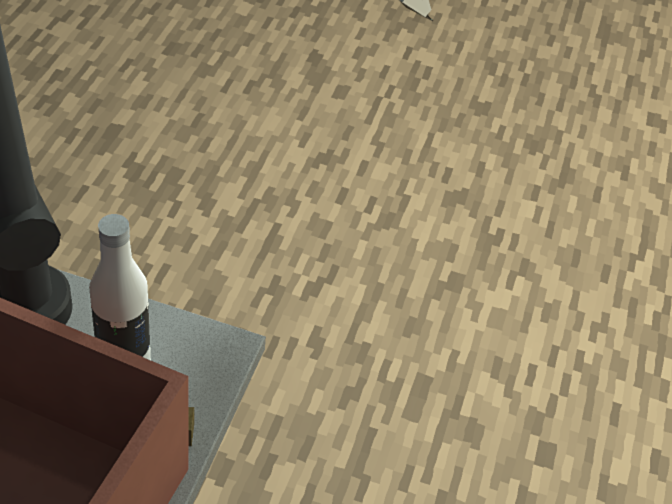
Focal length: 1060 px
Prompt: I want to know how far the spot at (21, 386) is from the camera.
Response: 112 centimeters

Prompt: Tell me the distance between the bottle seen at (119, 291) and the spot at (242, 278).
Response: 113 centimeters

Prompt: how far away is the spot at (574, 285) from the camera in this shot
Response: 229 centimeters

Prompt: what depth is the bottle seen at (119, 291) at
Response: 108 centimeters

